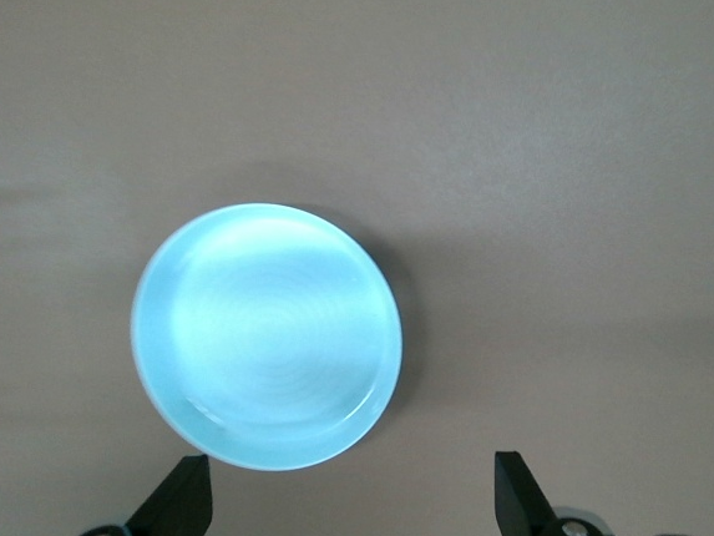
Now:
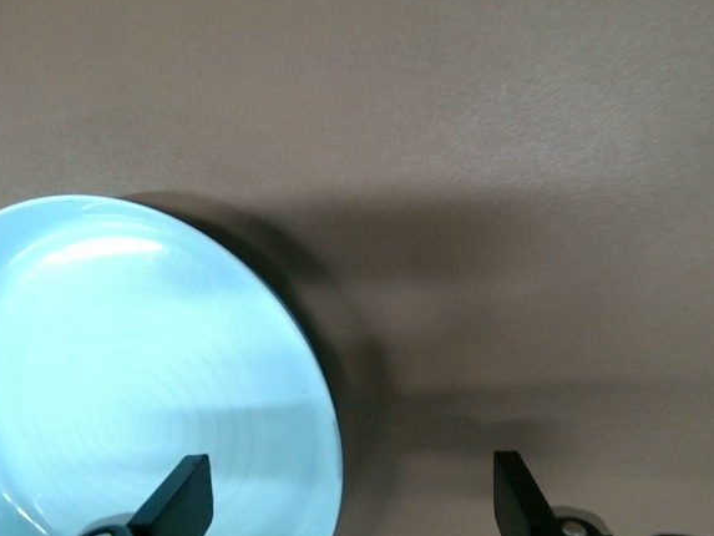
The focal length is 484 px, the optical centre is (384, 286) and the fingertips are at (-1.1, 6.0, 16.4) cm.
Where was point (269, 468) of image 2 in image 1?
[350, 368]
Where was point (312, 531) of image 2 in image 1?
[372, 400]
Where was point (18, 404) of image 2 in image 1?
[194, 327]
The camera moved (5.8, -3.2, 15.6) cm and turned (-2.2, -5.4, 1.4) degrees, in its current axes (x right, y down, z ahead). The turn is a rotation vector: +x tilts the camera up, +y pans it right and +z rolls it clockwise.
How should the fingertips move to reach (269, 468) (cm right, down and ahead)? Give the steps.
Match in image 1: (350, 368)
Lens distortion: small
Without the rotation = (350, 368) rotated by (2.2, 5.4, -1.4) degrees = (398, 349)
Shift in x = 398 − 269 = 129 px
Pixels from centre = 398 − 384 = 14 px
Depth = (focal length × move right − pixels from centre × move ahead) / shift = (484 × 5.8 − 14 × 15.6) / 129 = (2807.2 − 218.4) / 129 = 2588.8 / 129 = 20.1 cm
Right of the camera = (x − centre x) × depth / focal length = (269 − 384) × 20.1 / 484 = -4.8 cm
Down from the camera = (y − centre y) × depth / focal length = (468 − 286) × 20.1 / 484 = 7.6 cm
From the fingertips = (right, down, depth) − fingertips = (-4.8, 7.6, 20.1) − (-1.1, 6.0, 16.4) = (-3.7, 1.6, 3.7) cm
Between the fingers? no
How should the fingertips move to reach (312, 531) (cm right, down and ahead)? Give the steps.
Match in image 1: (372, 400)
Lens distortion: small
Without the rotation = (372, 400) rotated by (2.2, 5.4, -1.4) degrees = (420, 380)
Shift in y = 380 − 531 = -151 px
Pixels from centre = 380 − 286 = 94 px
Depth = (focal length × move down − pixels from centre × move ahead) / shift = (484 × (-3.2) − 94 × 15.6) / (-151) = (-1548.8 − 1466.4) / (-151) = -3015.2 / (-151) = 20.0 cm
Right of the camera = (x − centre x) × depth / focal length = (312 − 384) × 20.0 / 484 = -3.0 cm
Down from the camera = (y − centre y) × depth / focal length = (531 − 286) × 20.0 / 484 = 10.1 cm
From the fingertips = (right, down, depth) − fingertips = (-3.0, 10.1, 20.0) − (-1.1, 6.0, 16.4) = (-1.9, 4.1, 3.6) cm
Between the fingers? no
